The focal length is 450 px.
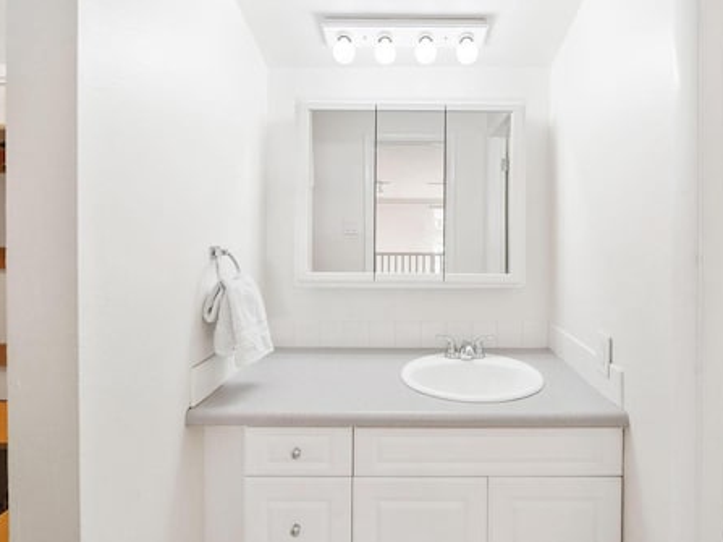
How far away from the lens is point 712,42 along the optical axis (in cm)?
81

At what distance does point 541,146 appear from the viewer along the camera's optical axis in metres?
1.92

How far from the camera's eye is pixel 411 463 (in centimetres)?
132

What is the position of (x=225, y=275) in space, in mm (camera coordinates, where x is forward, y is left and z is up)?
(1468, 413, -10)

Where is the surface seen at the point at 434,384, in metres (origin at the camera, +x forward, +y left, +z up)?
(1.76, -0.29, -0.43)

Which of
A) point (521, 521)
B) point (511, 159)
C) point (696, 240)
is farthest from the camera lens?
point (511, 159)

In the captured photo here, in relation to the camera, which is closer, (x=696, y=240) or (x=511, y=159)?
(x=696, y=240)

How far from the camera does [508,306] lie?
196 cm

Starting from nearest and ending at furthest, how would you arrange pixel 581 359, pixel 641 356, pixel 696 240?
pixel 696 240 < pixel 641 356 < pixel 581 359

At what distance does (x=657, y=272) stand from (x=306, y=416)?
987 millimetres

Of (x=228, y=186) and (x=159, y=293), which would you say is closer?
(x=159, y=293)

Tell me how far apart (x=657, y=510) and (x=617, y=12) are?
128 centimetres

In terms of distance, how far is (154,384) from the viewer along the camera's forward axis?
43.6 inches

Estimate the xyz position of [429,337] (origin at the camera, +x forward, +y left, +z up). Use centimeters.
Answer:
(199, -31, -29)

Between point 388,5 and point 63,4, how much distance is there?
3.56 feet

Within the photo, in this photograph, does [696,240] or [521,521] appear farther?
[521,521]

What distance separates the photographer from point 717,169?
82 centimetres

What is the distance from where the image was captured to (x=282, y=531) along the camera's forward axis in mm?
1379

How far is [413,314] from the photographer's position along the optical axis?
200 cm

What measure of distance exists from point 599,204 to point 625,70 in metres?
0.40

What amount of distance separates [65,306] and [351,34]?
1.35m

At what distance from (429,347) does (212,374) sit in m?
0.90

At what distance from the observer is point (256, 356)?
4.71ft
